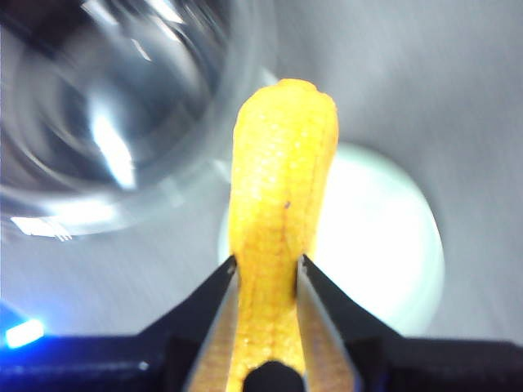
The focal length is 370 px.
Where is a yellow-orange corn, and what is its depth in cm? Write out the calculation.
Location: (286, 130)
Edges: (229, 233), (313, 238)
Span in pixels = √((313 − 229)² + (238 − 233)²) = 84 px
Physical span ≈ 3.0 cm
Depth = focal length × physical span ÷ span in pixels = 370 × 3.0 ÷ 84 = 13.2 cm
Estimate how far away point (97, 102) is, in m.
0.329
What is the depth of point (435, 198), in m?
0.367
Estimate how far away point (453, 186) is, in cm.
36.8
